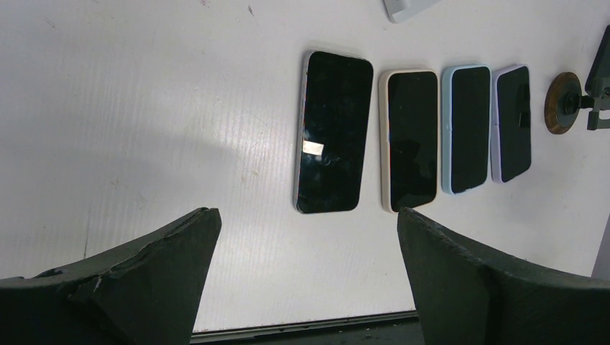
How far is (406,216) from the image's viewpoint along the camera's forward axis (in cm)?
13.6

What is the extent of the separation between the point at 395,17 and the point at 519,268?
0.954ft

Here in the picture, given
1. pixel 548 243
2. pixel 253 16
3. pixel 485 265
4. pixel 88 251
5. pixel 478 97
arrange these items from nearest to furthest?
1. pixel 485 265
2. pixel 88 251
3. pixel 253 16
4. pixel 478 97
5. pixel 548 243

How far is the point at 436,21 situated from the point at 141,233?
349mm

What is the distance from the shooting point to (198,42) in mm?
227

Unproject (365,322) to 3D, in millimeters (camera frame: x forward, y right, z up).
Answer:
(357, 64, -168)

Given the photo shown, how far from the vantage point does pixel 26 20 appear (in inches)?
7.13

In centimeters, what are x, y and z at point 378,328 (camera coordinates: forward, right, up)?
(36.6, 8.2, -18.0)

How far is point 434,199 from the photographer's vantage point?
37.6 centimetres

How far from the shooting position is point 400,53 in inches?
12.44

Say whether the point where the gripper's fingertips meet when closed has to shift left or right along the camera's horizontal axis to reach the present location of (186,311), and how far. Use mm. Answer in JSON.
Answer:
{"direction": "left", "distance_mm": 44}

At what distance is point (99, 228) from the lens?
0.711 feet

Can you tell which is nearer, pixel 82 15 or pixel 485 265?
pixel 485 265

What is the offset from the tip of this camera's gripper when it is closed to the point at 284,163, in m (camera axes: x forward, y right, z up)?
(0.126, -0.020, 0.029)

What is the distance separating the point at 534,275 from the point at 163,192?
0.229m

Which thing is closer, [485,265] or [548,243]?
[485,265]

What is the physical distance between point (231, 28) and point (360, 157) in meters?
0.159

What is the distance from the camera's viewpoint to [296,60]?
0.871ft

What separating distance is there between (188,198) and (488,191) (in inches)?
15.22

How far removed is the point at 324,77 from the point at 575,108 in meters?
0.444

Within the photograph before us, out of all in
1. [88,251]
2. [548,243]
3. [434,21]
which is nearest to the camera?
[88,251]

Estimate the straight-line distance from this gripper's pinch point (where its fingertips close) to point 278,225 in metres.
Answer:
0.139

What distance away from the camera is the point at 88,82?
0.200 m

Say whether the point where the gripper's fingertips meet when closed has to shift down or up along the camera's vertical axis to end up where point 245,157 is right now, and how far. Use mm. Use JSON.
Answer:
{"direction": "up", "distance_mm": 34}

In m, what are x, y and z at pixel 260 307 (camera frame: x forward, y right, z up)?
(0.290, -0.045, -0.123)

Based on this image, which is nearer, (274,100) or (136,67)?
(136,67)

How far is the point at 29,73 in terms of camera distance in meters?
0.186
